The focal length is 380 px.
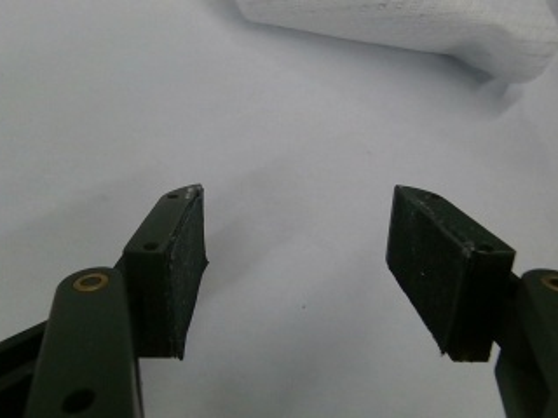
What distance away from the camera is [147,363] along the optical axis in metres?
0.11

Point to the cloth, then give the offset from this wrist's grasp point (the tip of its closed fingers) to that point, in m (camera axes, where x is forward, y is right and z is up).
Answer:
[414, 26], offset (0.067, 0.059, 0.087)

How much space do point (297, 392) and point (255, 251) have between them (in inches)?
1.95

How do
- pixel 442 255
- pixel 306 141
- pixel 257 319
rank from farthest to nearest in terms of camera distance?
pixel 306 141
pixel 257 319
pixel 442 255

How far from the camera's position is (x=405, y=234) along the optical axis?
0.10 m

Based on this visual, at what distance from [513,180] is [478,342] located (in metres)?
0.15

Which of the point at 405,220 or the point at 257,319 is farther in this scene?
the point at 257,319

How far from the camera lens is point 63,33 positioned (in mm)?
146

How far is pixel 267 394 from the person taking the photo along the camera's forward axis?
12.2 centimetres

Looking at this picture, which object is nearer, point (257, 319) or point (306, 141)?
point (257, 319)

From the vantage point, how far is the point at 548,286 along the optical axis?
0.231 feet

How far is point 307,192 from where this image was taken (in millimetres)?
154

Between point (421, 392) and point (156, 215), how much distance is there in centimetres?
11.7

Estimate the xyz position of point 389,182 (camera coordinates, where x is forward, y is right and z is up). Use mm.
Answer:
(170, 49, 12)

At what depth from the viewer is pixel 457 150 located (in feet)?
0.63

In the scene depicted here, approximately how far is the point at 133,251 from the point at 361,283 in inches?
3.91

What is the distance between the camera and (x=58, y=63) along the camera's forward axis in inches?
5.54

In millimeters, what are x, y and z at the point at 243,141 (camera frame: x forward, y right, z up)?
(154, -15, 27)
